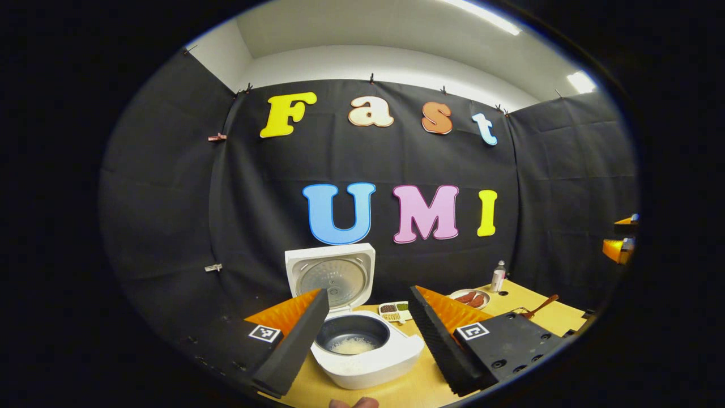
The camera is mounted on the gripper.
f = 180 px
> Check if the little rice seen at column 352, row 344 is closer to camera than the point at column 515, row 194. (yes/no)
Yes.
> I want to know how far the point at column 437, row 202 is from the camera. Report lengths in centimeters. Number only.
82.7
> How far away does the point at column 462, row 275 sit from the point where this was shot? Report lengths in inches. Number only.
32.4
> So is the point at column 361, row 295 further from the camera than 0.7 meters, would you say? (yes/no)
No.
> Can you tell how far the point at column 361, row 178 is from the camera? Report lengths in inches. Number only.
31.7
